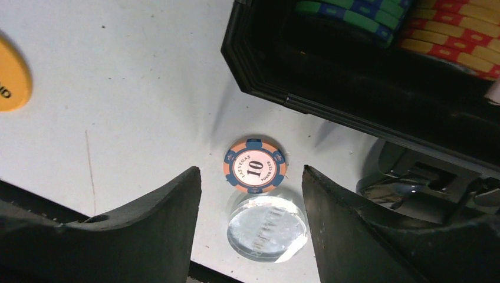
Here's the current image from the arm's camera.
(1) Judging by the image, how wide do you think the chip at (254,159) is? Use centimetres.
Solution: My estimate is 4.0 centimetres.
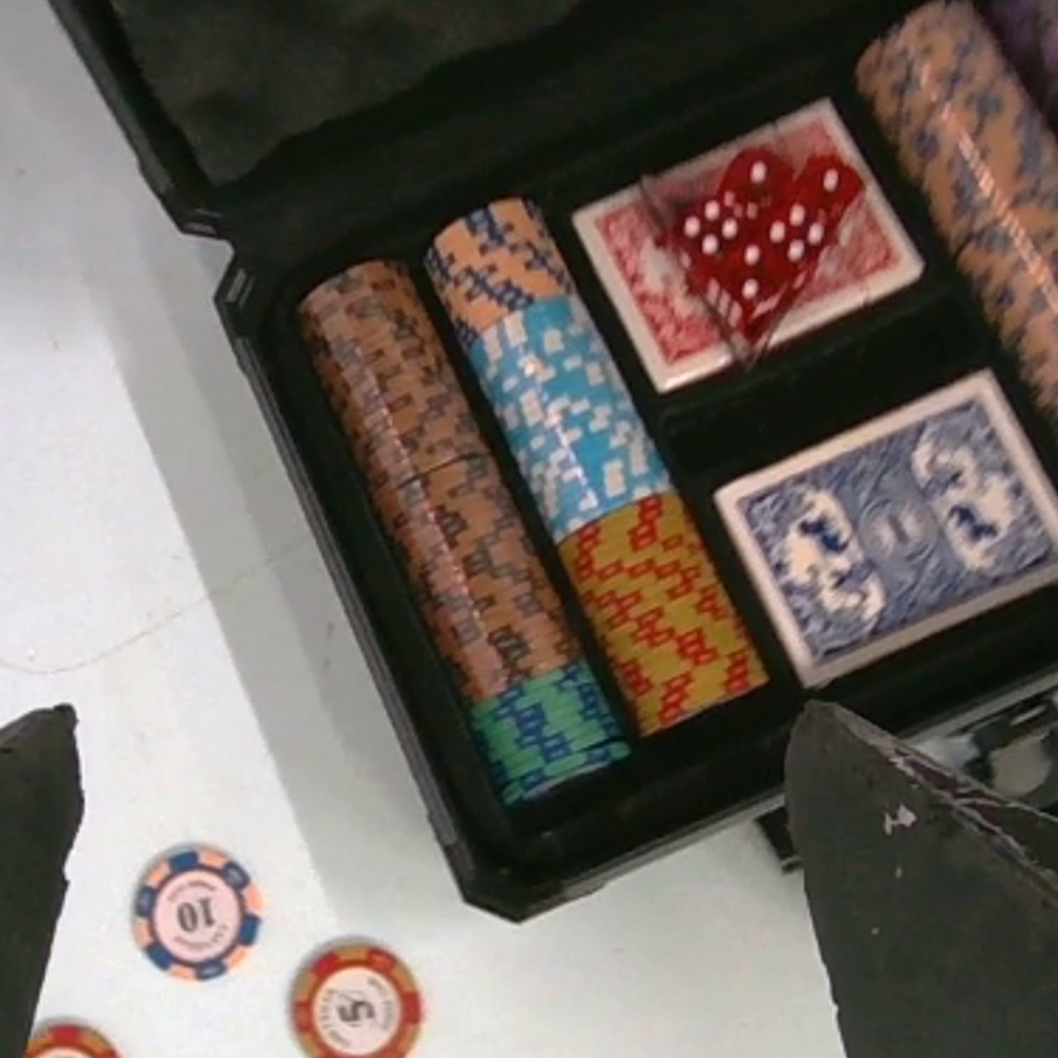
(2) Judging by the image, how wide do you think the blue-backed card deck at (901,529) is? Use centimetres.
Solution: My estimate is 8.9 centimetres.
